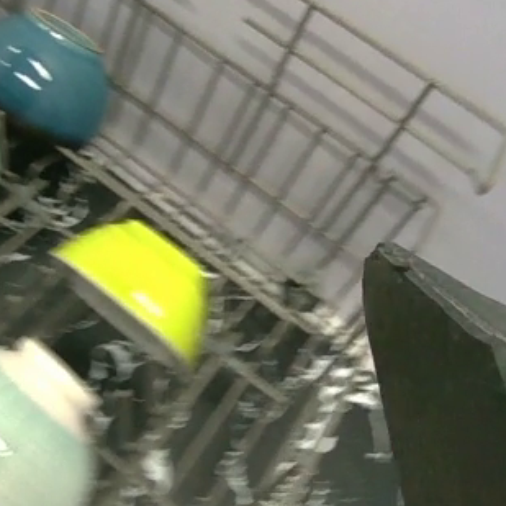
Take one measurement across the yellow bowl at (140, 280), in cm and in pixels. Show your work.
True span ≈ 9.0 cm
Edges: (81, 234), (204, 332)
Span in the image = sqrt((204 - 81)^2 + (332 - 234)^2) = 157 px
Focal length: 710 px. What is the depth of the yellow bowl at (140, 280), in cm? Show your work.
Depth = focal length * true span / span in the image = 710 * 9.0 / 157 = 40.7 cm
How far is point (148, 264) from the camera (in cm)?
39.8
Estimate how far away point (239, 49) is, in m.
0.512
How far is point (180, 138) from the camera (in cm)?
57.8
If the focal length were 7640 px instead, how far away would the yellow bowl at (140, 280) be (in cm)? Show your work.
Depth = focal length * true span / span in the image = 7640 * 9.0 / 157 = 438.0 cm
